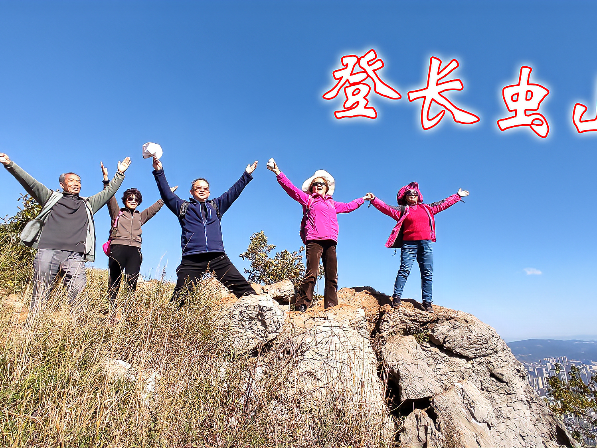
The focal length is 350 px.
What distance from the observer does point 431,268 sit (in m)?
5.86

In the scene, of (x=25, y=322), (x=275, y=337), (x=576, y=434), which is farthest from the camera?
(x=576, y=434)

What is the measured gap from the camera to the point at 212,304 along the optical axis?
186 inches

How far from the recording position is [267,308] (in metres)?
4.55

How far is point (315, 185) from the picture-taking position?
6146 mm

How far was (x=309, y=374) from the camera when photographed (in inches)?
152

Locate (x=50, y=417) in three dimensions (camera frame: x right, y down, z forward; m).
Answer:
(-1.79, 1.39, 2.54)

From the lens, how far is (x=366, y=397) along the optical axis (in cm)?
362

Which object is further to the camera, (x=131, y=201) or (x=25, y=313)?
(x=131, y=201)

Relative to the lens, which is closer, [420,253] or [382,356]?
[382,356]

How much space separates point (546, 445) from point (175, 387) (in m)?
4.58

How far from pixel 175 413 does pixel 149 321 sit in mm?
1190

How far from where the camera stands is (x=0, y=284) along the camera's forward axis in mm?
6126

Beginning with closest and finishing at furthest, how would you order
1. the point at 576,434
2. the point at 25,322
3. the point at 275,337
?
the point at 25,322, the point at 275,337, the point at 576,434

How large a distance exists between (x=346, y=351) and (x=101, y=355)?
8.59 feet

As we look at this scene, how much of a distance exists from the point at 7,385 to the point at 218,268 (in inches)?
103

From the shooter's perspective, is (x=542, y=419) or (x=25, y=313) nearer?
(x=25, y=313)

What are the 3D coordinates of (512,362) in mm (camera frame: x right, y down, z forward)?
(3224, 2083, 5241)

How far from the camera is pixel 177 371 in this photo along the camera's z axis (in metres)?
3.34

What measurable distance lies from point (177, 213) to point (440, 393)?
4463 mm

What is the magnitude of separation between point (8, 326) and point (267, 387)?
2467 millimetres

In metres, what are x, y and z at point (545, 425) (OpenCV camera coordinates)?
(3.26, 2.67, 4.60)

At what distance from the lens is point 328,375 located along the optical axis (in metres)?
3.96
